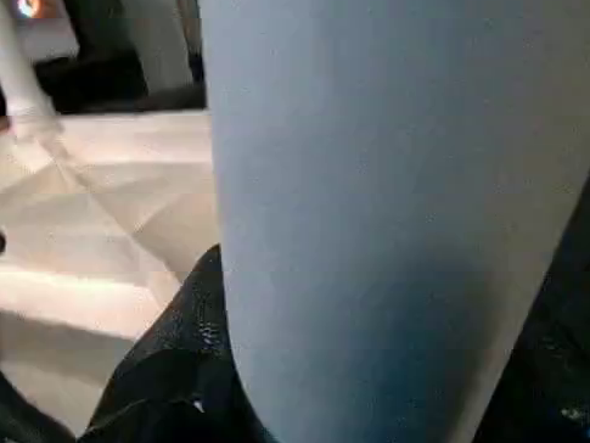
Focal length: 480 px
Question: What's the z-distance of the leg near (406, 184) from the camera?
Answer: About 0.048 meters.

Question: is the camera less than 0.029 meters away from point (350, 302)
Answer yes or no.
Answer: No.

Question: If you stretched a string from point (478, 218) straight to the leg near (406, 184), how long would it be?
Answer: About 0.009 meters.

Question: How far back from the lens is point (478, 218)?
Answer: About 0.049 meters.

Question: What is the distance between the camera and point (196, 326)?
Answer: About 0.074 meters.

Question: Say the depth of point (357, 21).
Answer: About 0.042 meters.

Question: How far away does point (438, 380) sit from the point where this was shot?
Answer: About 0.059 meters.

